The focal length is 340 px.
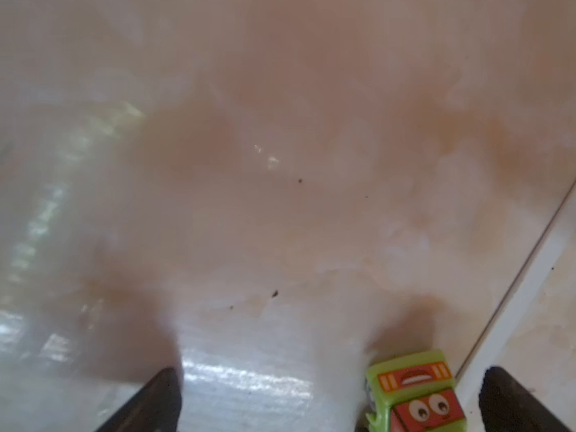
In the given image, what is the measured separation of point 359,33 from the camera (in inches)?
3.29

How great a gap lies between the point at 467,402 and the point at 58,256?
153 millimetres

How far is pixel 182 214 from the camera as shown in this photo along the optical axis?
91mm

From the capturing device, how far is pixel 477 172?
4.15 inches

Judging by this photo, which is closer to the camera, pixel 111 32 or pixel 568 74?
pixel 111 32

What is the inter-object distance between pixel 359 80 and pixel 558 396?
7.05 inches

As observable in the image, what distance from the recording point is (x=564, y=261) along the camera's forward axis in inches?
5.10

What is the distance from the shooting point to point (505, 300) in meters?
0.128

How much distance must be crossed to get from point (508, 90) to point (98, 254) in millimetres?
124

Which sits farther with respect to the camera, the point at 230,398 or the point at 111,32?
the point at 230,398

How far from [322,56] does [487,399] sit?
0.095 metres

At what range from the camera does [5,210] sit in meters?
0.083

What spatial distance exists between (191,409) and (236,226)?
0.185ft

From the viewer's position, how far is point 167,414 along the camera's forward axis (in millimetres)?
95

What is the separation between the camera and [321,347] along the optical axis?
0.379ft

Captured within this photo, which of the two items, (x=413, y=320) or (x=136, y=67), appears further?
(x=413, y=320)

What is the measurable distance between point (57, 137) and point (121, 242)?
0.026 m

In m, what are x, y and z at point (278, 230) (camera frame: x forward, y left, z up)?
(0.098, 0.002, -0.003)

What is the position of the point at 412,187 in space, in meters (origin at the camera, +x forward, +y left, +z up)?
(0.102, -0.040, 0.009)

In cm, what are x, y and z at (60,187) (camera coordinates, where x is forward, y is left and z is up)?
(8.4, 5.0, 0.7)

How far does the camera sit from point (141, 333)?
10.0cm
